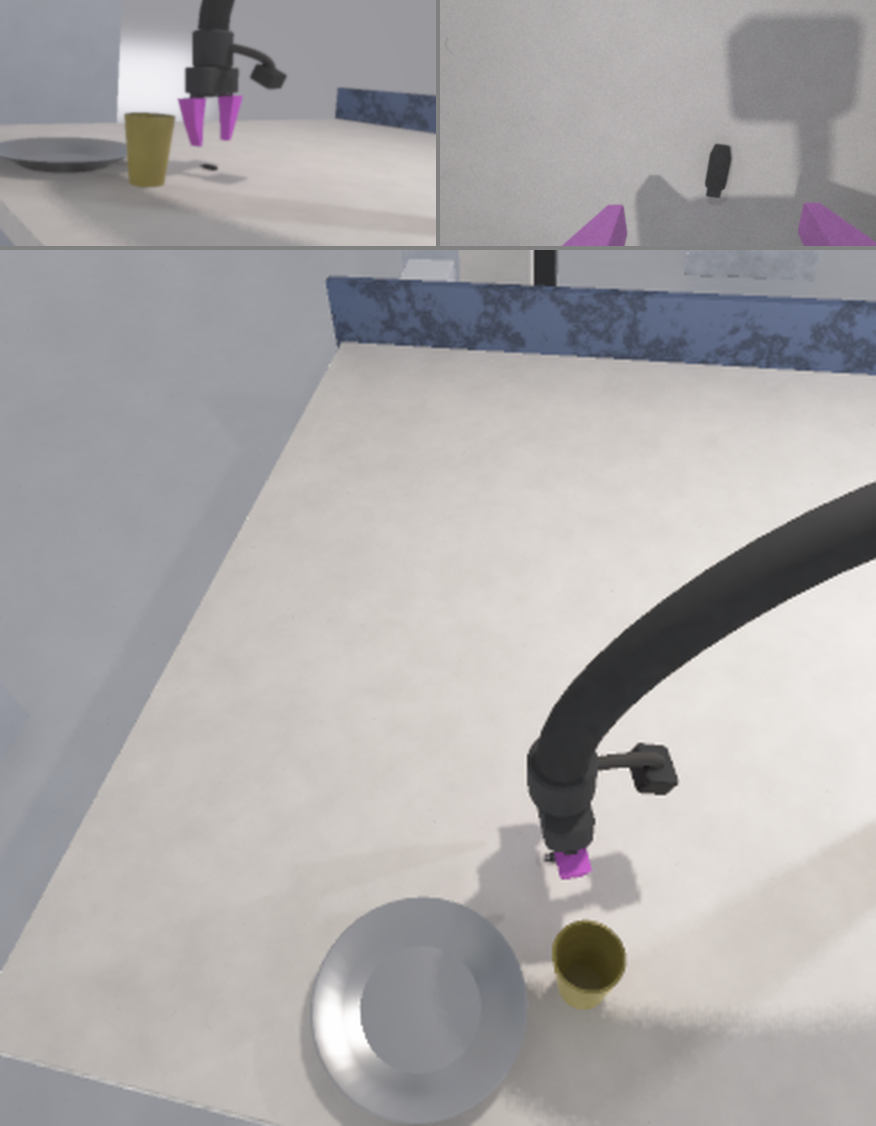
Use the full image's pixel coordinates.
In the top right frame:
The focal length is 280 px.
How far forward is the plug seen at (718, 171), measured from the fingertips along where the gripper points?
Roughly 3.3 centimeters.
